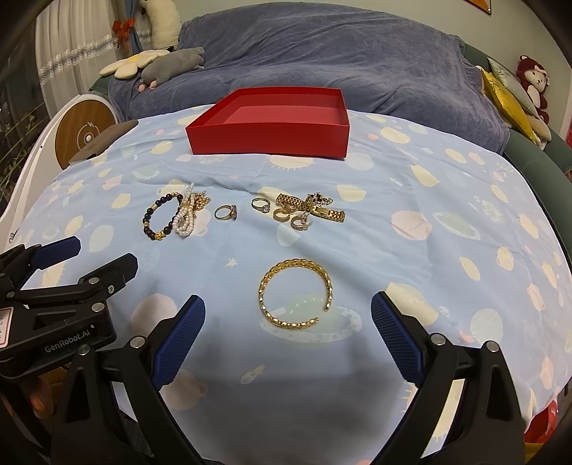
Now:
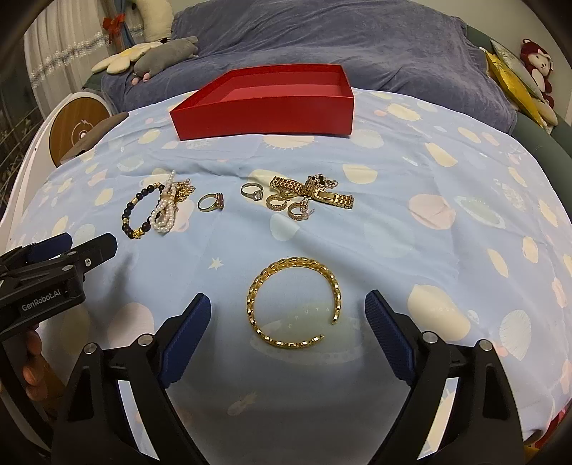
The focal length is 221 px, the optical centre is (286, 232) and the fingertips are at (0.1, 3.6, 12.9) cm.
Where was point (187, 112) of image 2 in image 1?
[201, 130]
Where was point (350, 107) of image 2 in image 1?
[346, 133]
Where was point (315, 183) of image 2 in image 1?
[314, 200]
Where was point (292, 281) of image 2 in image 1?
[294, 277]
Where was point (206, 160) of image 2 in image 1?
[218, 175]
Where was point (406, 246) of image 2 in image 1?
[386, 253]
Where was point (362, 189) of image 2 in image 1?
[352, 206]
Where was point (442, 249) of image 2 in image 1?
[417, 256]
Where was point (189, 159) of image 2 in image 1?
[203, 173]
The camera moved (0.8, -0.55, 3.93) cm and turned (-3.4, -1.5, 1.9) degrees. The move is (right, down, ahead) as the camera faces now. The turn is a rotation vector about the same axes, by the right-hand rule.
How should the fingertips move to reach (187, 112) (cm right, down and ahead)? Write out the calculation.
Match in image 1: (201, 130)
Lens distortion: too large to triangulate
Depth ~ 23.9 cm
Right of the camera ~ -13.1 cm
Down from the camera ~ -15.8 cm
From the fingertips = (right, down, depth) - fingertips = (-13.1, -15.8, 23.9) - (0.1, 3.6, 12.9) = (-13.2, -19.4, 11.0) cm
Would closing now pinch that exact spot? no
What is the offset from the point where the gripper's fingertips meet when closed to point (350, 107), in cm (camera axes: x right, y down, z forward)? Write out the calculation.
Match in image 1: (346, 133)
Lens distortion: too large to triangulate
Depth ~ 21.0 cm
Right of the camera ~ 7.2 cm
Down from the camera ~ -13.9 cm
From the fingertips = (right, down, depth) - fingertips = (7.2, -13.9, 21.0) - (0.1, 3.6, 12.9) = (7.1, -17.5, 8.1) cm
Would closing now pinch that exact spot? no
